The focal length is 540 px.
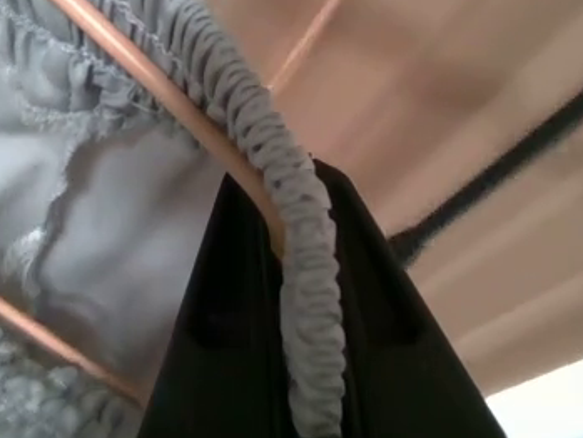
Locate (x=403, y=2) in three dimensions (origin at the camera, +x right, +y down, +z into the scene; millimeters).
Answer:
(121, -235, 587)

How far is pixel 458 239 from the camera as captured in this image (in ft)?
3.026

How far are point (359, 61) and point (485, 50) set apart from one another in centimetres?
14.4

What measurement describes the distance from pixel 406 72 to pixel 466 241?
37.7 cm

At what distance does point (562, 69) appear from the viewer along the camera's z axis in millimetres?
660

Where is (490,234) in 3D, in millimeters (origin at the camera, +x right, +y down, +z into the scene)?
(325, 26, 915)

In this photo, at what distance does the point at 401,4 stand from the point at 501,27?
0.394 ft

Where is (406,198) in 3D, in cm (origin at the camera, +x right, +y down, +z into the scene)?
(17.6, -3.3, 84.9)

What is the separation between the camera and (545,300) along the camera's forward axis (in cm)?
104.3

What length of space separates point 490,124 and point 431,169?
10.5 centimetres

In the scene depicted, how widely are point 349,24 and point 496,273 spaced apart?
1.943ft

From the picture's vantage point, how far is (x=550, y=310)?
106.0 centimetres

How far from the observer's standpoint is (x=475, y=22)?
0.602 meters

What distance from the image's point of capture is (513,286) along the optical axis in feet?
3.401

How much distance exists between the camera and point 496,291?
105.1 centimetres

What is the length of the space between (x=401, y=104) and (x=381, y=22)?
125 millimetres

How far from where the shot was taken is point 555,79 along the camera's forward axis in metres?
0.671

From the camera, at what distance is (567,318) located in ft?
3.516
